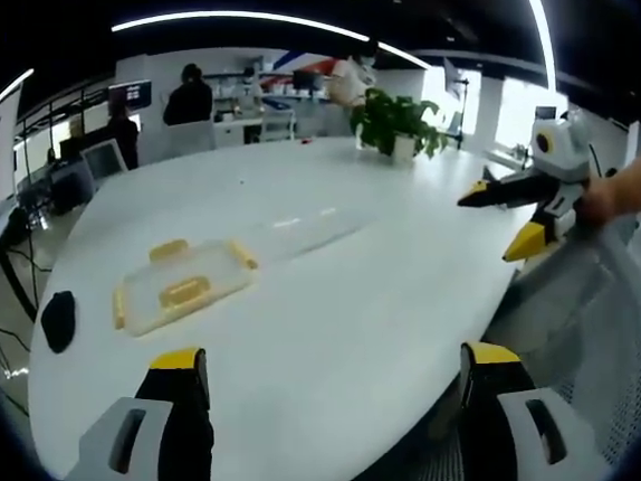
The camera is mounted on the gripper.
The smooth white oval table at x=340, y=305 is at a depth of 249 millimetres.
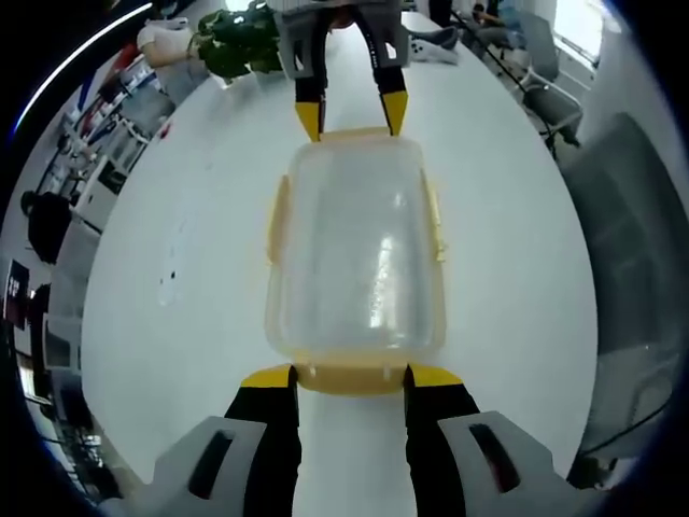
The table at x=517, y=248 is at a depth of 202 millimetres.
